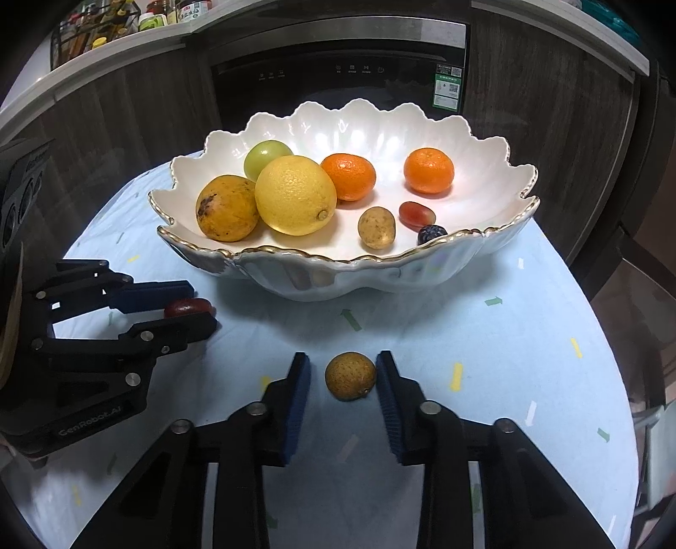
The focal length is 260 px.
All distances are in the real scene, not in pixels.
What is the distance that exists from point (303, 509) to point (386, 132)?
328mm

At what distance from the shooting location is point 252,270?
91 mm

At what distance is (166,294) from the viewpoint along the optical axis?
0.449ft

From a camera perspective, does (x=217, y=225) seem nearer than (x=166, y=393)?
No

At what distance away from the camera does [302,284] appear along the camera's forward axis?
0.10m

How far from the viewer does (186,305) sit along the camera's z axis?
0.14m

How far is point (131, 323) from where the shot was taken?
145mm

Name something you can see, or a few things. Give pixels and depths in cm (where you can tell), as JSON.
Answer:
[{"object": "small tan longan", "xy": [350, 376], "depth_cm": 10.7}, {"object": "bowl", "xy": [296, 249]}]

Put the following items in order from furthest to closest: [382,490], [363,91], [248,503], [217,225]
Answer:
[363,91]
[217,225]
[382,490]
[248,503]

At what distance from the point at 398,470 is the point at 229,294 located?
14.2 cm

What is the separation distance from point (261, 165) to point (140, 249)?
144 mm

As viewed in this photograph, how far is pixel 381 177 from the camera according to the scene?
9.35 inches

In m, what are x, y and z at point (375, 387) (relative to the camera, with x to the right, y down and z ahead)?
(0.016, 0.046, 0.118)

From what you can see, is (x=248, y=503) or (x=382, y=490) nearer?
(x=248, y=503)

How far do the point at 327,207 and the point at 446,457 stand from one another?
14.4cm

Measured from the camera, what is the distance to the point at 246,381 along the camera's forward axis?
123 millimetres

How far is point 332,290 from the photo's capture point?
0.11 metres

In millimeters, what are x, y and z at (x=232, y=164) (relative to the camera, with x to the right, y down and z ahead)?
(-108, -124, 218)
